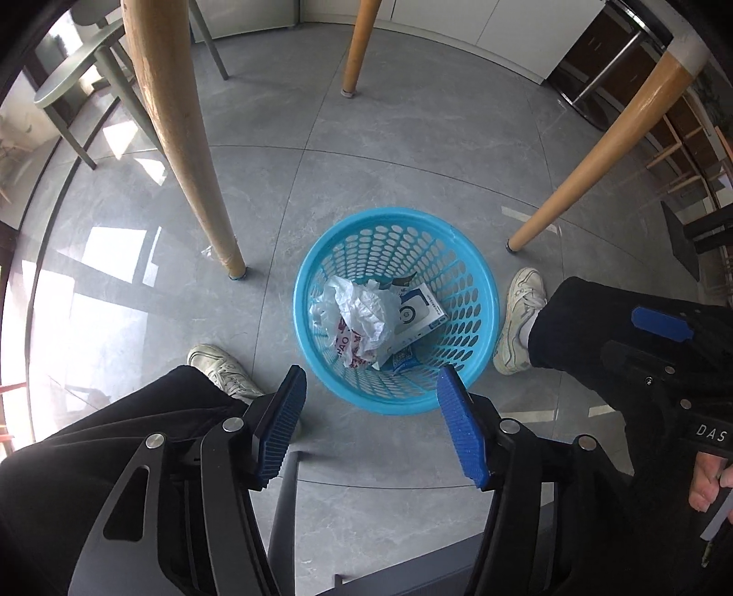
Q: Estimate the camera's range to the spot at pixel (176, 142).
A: Approximately 17.6 centimeters
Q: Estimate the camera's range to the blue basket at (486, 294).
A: Approximately 37.1 centimeters
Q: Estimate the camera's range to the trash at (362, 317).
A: Approximately 35.1 centimeters
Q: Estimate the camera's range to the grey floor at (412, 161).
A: Approximately 67.8 centimeters
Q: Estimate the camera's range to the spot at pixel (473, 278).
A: Approximately 38.9 centimeters
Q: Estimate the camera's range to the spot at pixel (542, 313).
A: Approximately 48.3 centimeters
